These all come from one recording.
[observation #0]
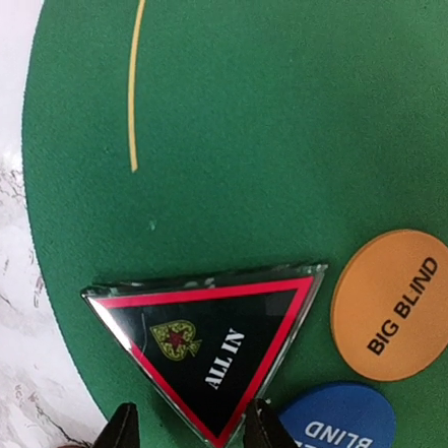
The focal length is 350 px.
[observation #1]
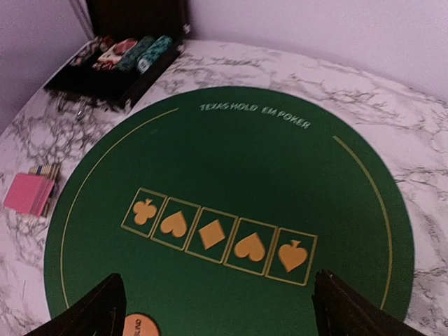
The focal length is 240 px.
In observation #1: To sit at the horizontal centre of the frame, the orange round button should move right.
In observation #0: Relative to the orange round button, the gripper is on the left.
